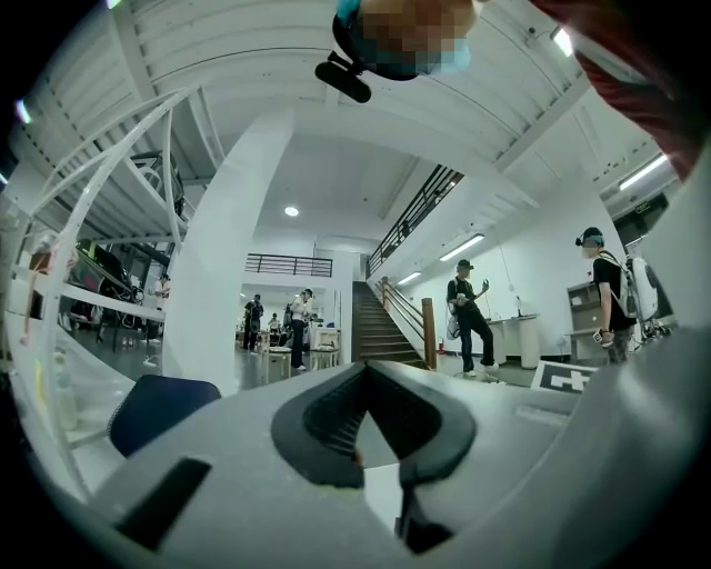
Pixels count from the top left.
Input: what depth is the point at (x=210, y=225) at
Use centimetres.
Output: 55.6
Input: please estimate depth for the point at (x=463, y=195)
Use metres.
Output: 2.154
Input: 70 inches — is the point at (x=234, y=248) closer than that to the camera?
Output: yes
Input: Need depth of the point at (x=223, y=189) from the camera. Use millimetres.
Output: 599
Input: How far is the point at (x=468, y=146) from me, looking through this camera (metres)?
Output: 1.349
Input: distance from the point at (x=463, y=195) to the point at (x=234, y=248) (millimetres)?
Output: 2902
